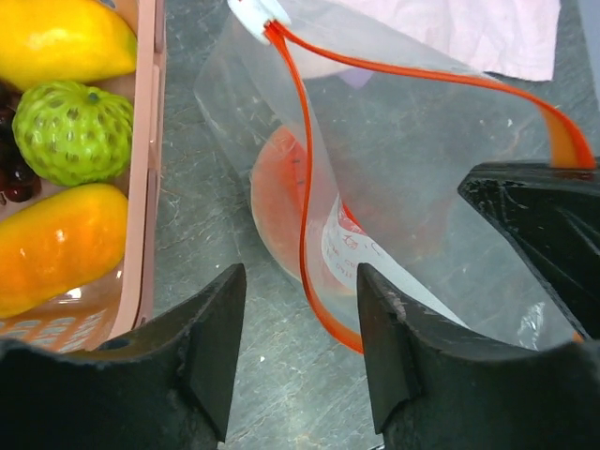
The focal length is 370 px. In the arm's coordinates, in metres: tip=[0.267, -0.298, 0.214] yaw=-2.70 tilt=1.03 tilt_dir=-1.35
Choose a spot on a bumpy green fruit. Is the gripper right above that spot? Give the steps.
Bumpy green fruit: at (71, 127)
Spot straight below the gripper: (228, 268)
Error right in the image ≈ -0.111 m
Error up in the image ≈ 0.090 m
Image right, in the arm's axes = (cos(yaw), sin(yaw)) = (cos(-2.70), sin(-2.70)) = (-0.904, -0.427)
Image up, in the arm's axes = (-sin(yaw), cos(yaw)) = (0.427, -0.904)
Move = error right * image right + error up * image up = -0.111 * (-0.904, -0.427) + 0.090 * (0.427, -0.904) = (0.139, -0.034) m
Goal = tip + move = (0.267, -0.298) + (0.139, -0.034) = (0.406, -0.332) m
Length of the move = sqrt(0.139^2 + (-0.034)^2) = 0.143 m
Lined up (within 0.02 m)? 0.143 >= 0.02, so no
